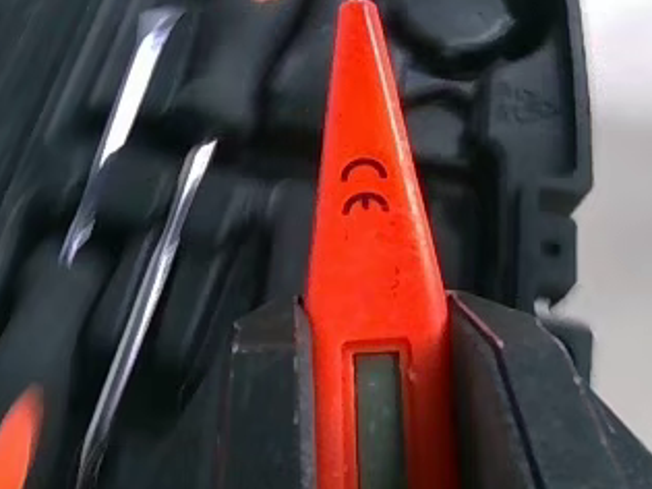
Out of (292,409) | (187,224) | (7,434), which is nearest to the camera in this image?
(292,409)

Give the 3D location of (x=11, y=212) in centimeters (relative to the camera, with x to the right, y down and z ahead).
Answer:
(-7.1, -0.7, 18.2)

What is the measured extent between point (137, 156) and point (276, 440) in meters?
0.144

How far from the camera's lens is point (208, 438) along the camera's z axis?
0.068 metres

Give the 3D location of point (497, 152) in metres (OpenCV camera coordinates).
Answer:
(0.042, -0.023, 0.204)

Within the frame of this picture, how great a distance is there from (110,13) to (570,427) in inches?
7.47

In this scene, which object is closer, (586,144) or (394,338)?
(394,338)

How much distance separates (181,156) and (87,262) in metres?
0.037

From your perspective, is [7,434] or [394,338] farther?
[7,434]

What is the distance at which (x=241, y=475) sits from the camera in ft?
0.204

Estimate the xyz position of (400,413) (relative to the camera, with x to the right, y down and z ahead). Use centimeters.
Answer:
(0.7, 1.7, 8.1)

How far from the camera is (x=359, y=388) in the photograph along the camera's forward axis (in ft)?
0.270

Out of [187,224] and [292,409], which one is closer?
[292,409]

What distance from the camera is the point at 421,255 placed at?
0.092 m

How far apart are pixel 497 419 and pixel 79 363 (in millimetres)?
121

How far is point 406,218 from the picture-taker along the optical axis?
0.095 metres

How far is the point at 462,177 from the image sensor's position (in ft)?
0.683

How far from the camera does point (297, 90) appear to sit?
21.4cm

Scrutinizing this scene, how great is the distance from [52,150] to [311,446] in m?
0.147

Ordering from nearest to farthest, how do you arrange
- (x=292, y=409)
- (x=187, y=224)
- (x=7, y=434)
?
(x=292, y=409)
(x=7, y=434)
(x=187, y=224)

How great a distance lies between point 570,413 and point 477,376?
0.011 m

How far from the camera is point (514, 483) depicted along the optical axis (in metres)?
0.064

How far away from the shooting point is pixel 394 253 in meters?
0.091
